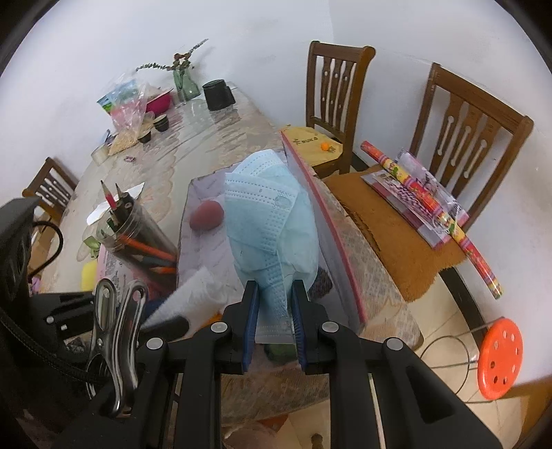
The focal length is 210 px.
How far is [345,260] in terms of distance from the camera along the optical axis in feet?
0.485

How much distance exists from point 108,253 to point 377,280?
1.202ft

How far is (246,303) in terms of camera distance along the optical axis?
0.318 ft

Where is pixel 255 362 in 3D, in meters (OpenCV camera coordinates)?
(-0.021, 0.132, 0.186)

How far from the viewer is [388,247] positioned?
541 millimetres

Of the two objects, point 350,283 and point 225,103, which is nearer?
point 350,283

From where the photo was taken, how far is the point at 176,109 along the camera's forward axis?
32.00 inches

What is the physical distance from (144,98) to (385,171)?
0.994 metres

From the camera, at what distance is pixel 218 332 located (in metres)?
0.075

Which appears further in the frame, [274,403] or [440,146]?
[440,146]

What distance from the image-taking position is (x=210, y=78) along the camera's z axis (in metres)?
0.938

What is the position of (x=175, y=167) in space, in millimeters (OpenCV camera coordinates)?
(-242, -155, 451)

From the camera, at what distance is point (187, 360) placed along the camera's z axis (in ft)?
0.191

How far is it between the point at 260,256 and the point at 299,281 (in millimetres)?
26

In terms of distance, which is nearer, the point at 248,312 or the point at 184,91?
the point at 248,312

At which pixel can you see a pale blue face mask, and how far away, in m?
(269, 221), 0.113 m

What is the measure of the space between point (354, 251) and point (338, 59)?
90.3 cm

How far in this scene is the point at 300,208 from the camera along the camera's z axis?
119mm
